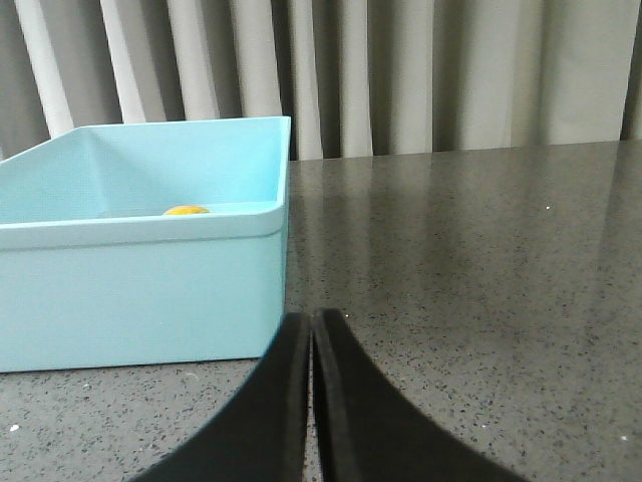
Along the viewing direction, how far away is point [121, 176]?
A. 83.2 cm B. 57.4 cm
B
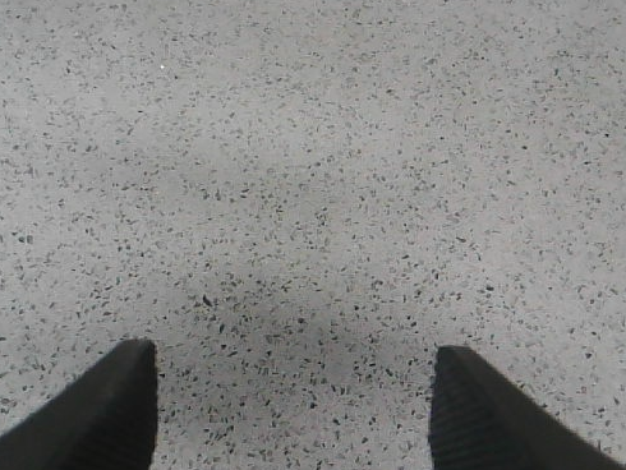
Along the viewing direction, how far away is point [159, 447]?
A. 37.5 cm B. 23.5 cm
B
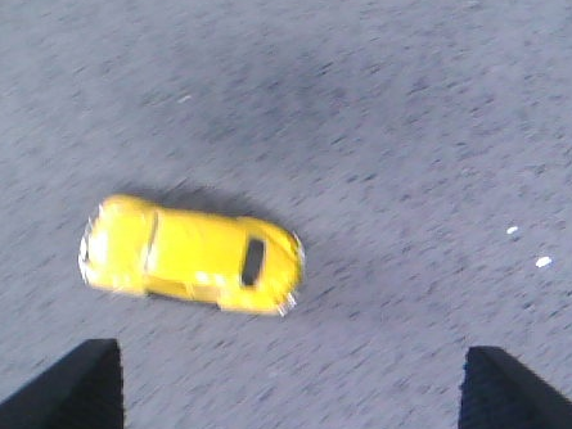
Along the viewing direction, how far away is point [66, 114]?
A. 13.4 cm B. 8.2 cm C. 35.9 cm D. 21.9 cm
C
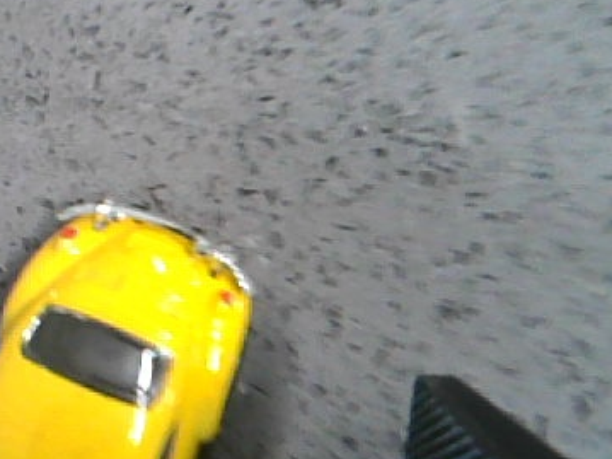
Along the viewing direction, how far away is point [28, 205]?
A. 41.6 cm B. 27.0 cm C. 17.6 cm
C
